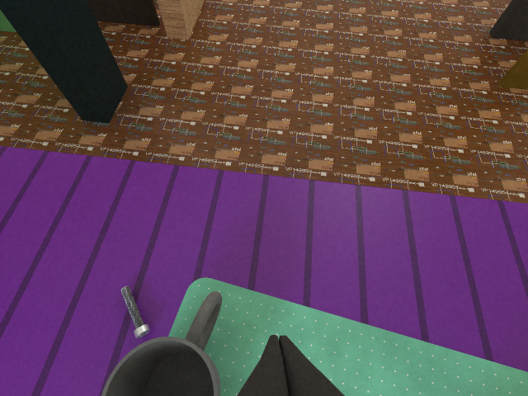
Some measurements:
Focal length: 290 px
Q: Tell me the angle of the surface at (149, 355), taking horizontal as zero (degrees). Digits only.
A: 85
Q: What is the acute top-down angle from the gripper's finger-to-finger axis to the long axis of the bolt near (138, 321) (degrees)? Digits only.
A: 57
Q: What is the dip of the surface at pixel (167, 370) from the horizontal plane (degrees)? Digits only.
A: 0
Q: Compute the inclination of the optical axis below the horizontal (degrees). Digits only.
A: 61
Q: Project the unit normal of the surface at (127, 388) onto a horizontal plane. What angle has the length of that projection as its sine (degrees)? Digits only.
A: 85
